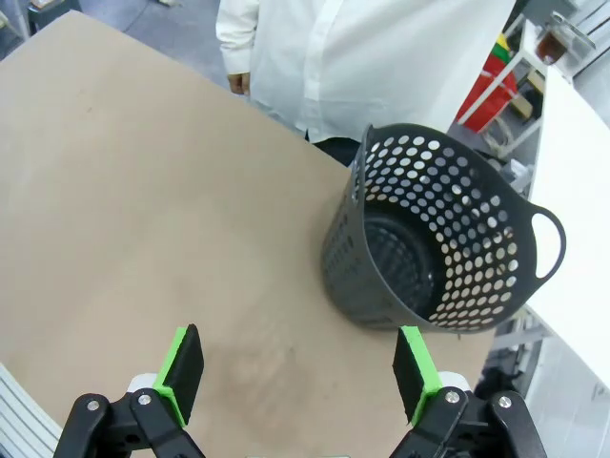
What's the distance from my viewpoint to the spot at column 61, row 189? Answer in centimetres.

44.7 centimetres

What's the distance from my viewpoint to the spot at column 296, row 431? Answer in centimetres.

41.5 centimetres

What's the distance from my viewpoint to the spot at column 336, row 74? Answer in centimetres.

55.0 centimetres

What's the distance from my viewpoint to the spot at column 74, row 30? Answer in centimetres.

56.2 centimetres

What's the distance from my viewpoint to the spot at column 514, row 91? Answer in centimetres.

174.4 centimetres

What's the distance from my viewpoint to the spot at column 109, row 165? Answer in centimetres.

48.0 centimetres

